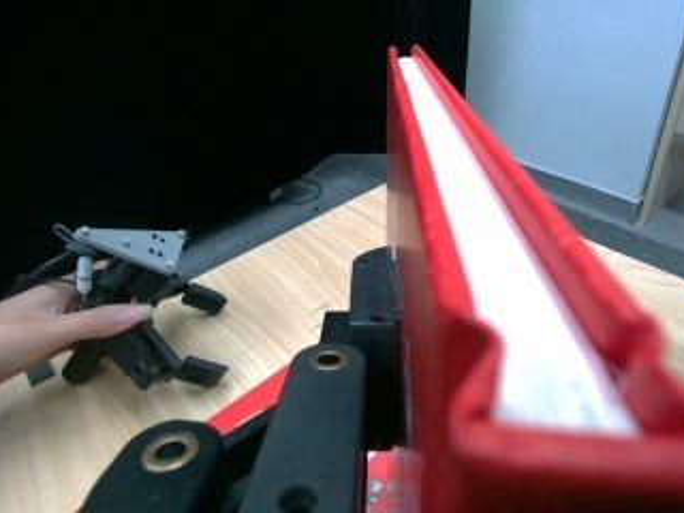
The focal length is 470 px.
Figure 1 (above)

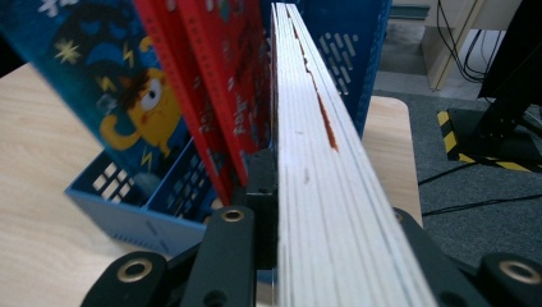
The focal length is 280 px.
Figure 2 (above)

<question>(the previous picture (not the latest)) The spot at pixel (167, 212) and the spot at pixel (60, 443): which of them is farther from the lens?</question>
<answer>The spot at pixel (167, 212)</answer>
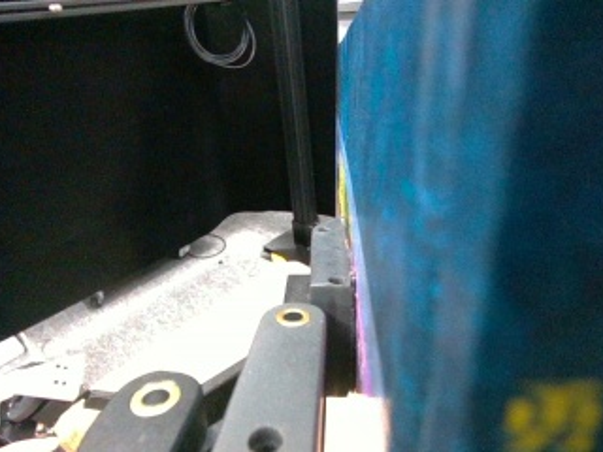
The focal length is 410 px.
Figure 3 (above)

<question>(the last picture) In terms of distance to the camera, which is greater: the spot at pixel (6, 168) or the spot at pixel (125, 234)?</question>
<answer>The spot at pixel (125, 234)</answer>
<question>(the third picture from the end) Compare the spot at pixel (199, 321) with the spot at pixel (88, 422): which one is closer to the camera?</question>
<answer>The spot at pixel (88, 422)</answer>
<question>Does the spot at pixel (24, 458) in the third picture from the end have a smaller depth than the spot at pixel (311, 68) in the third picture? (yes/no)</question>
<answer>Yes</answer>
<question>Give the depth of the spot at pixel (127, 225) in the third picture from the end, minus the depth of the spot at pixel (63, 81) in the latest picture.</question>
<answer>22.1 cm</answer>
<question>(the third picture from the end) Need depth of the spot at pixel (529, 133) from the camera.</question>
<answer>Around 166.4 cm</answer>
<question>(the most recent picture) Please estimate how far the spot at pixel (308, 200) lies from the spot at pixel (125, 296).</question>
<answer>Around 85.0 cm</answer>
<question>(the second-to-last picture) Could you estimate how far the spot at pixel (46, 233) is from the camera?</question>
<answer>Around 31.9 cm</answer>
